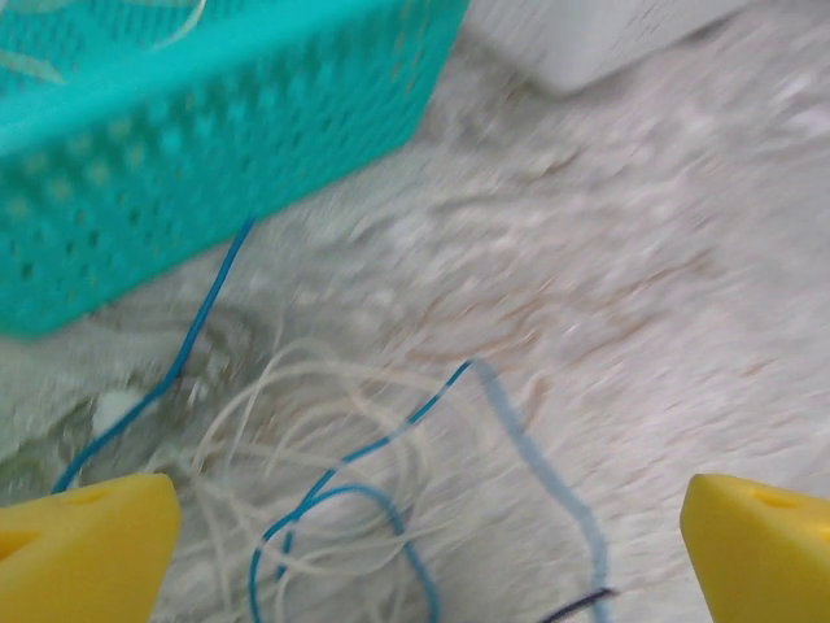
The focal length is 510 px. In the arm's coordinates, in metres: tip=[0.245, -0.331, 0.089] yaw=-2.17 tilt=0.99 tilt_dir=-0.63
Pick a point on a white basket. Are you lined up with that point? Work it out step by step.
White basket: pixel (568, 44)
Spot straight below the gripper: (417, 552)
Gap right in the picture: about 0.067 m
Gap up in the picture: about 0.210 m
Picture right, in the arm's axes = (cos(yaw), sin(yaw)) = (cos(-2.17), sin(-2.17)) = (-0.564, -0.826)
Picture up, in the arm's axes = (-sin(yaw), cos(yaw)) = (0.826, -0.564)
Move = gap right * picture right + gap up * picture up = 0.067 * (-0.564, -0.826) + 0.210 * (0.826, -0.564) = (0.136, -0.174) m
Target = tip + move = (0.245, -0.331) + (0.136, -0.174) = (0.381, -0.505) m
Length of the move = sqrt(0.136^2 + (-0.174)^2) = 0.221 m
Lined up (within 0.02 m)? 0.221 >= 0.02, so no
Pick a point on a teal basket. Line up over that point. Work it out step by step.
Teal basket: pixel (136, 162)
Spot straight below the gripper: (417, 552)
Gap right in the picture: about -0.082 m
Gap up in the picture: about 0.090 m
Picture right, in the arm's axes = (cos(yaw), sin(yaw)) = (cos(-2.17), sin(-2.17)) = (-0.564, -0.826)
Picture up, in the arm's axes = (-sin(yaw), cos(yaw)) = (0.826, -0.564)
Move = gap right * picture right + gap up * picture up = -0.082 * (-0.564, -0.826) + 0.090 * (0.826, -0.564) = (0.121, 0.017) m
Target = tip + move = (0.245, -0.331) + (0.121, 0.017) = (0.366, -0.314) m
Length of the move = sqrt(0.121^2 + 0.017^2) = 0.122 m
Lined up before the move (within 0.02 m)? 0.122 >= 0.02, so no
